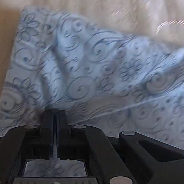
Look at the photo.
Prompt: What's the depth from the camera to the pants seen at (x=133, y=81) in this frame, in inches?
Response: About 6.1 in.

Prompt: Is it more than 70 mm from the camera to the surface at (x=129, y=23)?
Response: Yes

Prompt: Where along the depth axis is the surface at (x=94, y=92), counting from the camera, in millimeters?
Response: It's 149 mm away.

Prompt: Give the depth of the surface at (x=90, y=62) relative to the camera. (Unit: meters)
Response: Depth: 0.141 m.

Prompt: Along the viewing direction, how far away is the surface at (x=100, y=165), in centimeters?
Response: I'd estimate 7.4 cm.

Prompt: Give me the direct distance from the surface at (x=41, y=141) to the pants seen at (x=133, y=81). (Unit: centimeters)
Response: About 8.1 cm apart.

